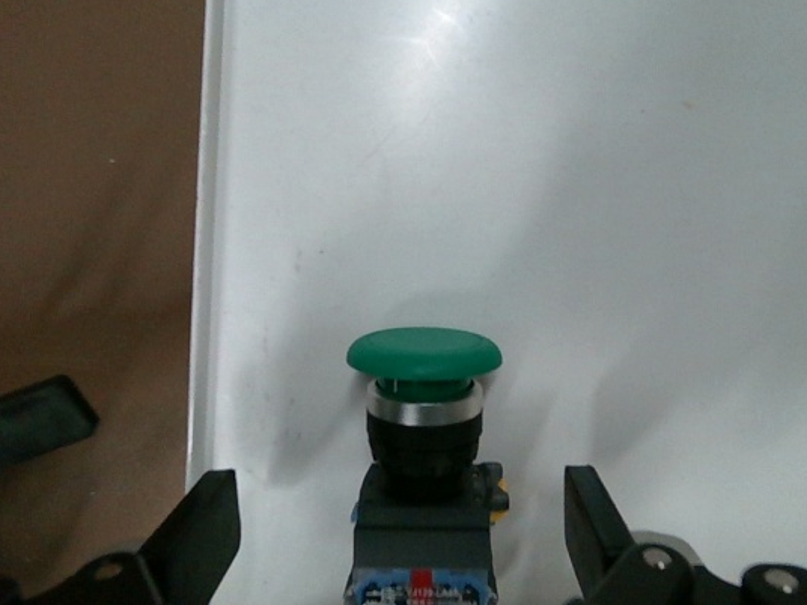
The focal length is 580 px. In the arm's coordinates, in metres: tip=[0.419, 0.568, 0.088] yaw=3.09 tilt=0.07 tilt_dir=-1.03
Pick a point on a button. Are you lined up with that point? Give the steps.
Button: pixel (422, 473)
Where the gripper would land: (405, 463)
Error right in the image ≈ 0.005 m
Error up in the image ≈ -0.004 m
Image right, in the arm's axes = (cos(yaw), sin(yaw)) = (cos(3.09), sin(3.09)) = (-0.999, 0.052)
Image up, in the arm's axes = (-sin(yaw), cos(yaw)) = (-0.052, -0.999)
Move = error right · image right + error up · image up = 0.005 · (-0.999, 0.052) + (-0.004) · (-0.052, -0.999) = (-0.005, 0.004) m
Target = tip + move = (0.419, 0.568) + (-0.005, 0.004) = (0.414, 0.572) m
Distance to move = √((-0.005)² + 0.004²) = 0.006 m
Lined up (within 0.02 m)? 0.006 < 0.02, so yes
